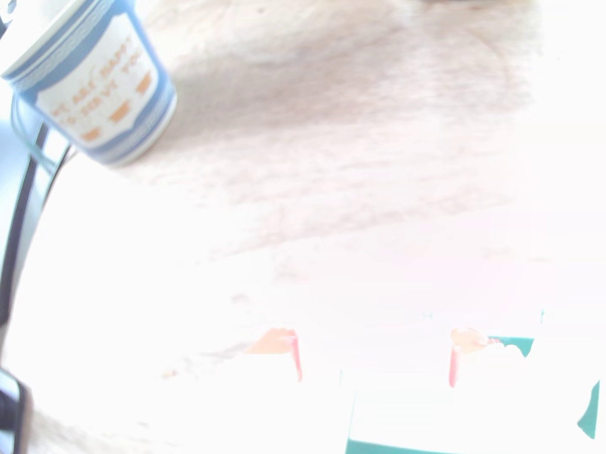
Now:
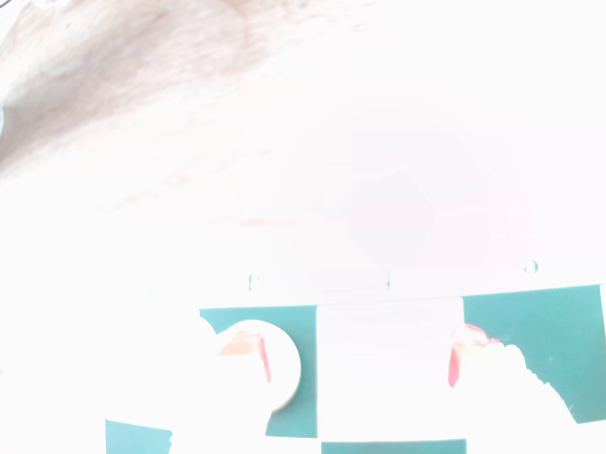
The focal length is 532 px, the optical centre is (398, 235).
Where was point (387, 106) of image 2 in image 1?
out of view
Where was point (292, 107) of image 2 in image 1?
[567, 158]
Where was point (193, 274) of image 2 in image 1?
[477, 301]
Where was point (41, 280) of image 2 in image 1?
[256, 281]
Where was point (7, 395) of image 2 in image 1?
[178, 400]
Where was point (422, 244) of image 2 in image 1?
out of view
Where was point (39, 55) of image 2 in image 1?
[223, 34]
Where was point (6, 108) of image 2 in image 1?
[177, 82]
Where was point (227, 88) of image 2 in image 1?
[497, 124]
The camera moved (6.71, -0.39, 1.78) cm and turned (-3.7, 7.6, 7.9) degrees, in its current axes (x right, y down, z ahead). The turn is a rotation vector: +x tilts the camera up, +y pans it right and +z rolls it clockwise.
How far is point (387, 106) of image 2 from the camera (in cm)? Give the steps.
In image 1: out of view, so can't triangulate
Depth ≈ 16.3 cm
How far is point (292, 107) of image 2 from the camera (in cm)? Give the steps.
In image 1: (567, 158)
Lens distortion: too large to triangulate
Depth ≈ 16.8 cm
